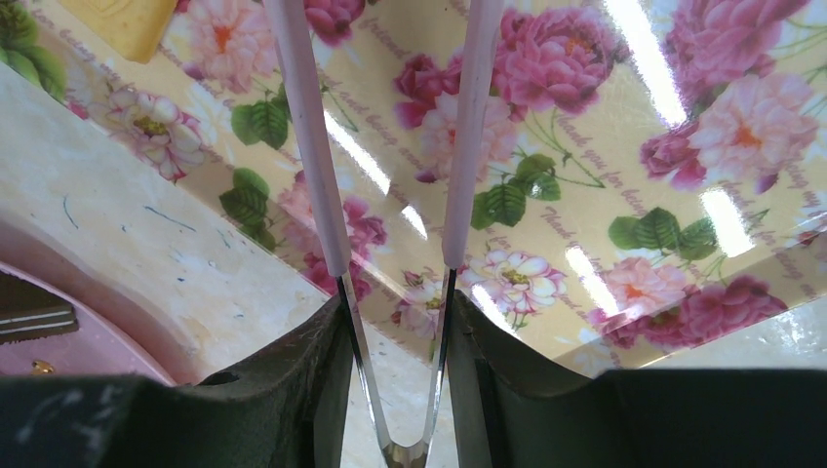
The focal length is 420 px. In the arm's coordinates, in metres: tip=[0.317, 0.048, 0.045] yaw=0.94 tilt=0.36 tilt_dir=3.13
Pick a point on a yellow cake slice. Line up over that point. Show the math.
Yellow cake slice: pixel (128, 21)
Where the gripper would land: (416, 254)
Offset right in the picture ≈ -0.088 m
Offset up in the picture ≈ 0.083 m
Picture right, in the arm's axes = (cos(yaw), sin(yaw)) = (cos(0.94), sin(0.94)) = (0.590, 0.808)
Picture up, in the arm's axes = (-sin(yaw), cos(yaw)) = (-0.808, 0.590)
Move = offset right × picture right + offset up × picture up = -0.088 × (0.590, 0.808) + 0.083 × (-0.808, 0.590) = (-0.119, -0.022) m
New position = tip + move = (0.317, 0.048) + (-0.119, -0.022) = (0.198, 0.026) m
Distance to move = √((-0.119)² + (-0.022)²) = 0.121 m
Lined up before the move (within 0.02 m)? 0.121 ≥ 0.02, so no
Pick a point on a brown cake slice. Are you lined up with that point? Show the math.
Brown cake slice: pixel (35, 314)
Where the gripper would land: (416, 254)
Offset right in the picture ≈ -0.207 m
Offset up in the picture ≈ -0.064 m
Picture right, in the arm's axes = (cos(yaw), sin(yaw)) = (cos(0.94), sin(0.94)) = (0.590, 0.808)
Picture up, in the arm's axes = (-sin(yaw), cos(yaw)) = (-0.808, 0.590)
Move = offset right × picture right + offset up × picture up = -0.207 × (0.590, 0.808) + (-0.064) × (-0.808, 0.590) = (-0.070, -0.205) m
New position = tip + move = (0.317, 0.048) + (-0.070, -0.205) = (0.247, -0.157) m
Distance to move = √((-0.070)² + (-0.205)²) = 0.217 m
Lined up (within 0.02 m)? 0.217 ≥ 0.02, so no
